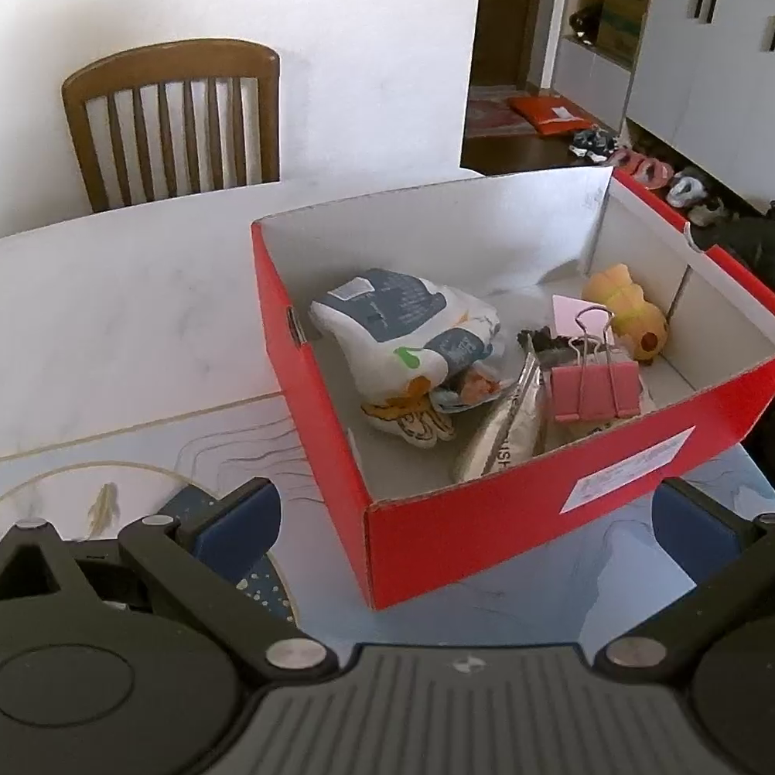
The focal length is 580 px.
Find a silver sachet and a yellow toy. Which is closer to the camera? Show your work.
Silver sachet: pixel (509, 429), depth ≈ 27.7 cm
Yellow toy: pixel (629, 309), depth ≈ 40.1 cm
Depths: 27.7 < 40.1
Closer to the camera: silver sachet
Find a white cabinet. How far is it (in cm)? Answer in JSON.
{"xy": [745, 54], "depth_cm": 173.2}
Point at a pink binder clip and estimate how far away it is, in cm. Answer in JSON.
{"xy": [594, 383], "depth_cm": 32.3}
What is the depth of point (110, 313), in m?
0.40
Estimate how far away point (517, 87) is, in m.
2.99
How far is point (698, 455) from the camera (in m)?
0.34
